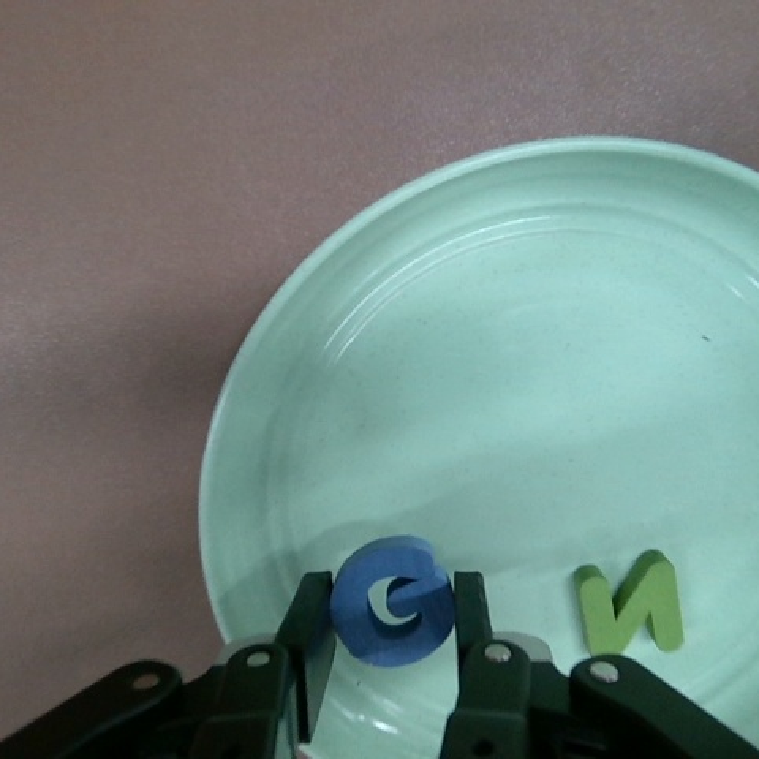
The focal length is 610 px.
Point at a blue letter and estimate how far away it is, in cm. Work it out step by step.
Position in the image: (391, 601)
Edge pixels: (360, 549), (423, 659)
Size in the image = sqrt((423 - 360)^2 + (659 - 549)^2) = 127 px
True size: about 3.1 cm
Depth = focal length * true size / size in the image = 610 * 3.1 / 127 = 14.9 cm
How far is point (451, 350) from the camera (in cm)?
17.3
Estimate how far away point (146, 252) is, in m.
0.17
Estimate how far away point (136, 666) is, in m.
0.11
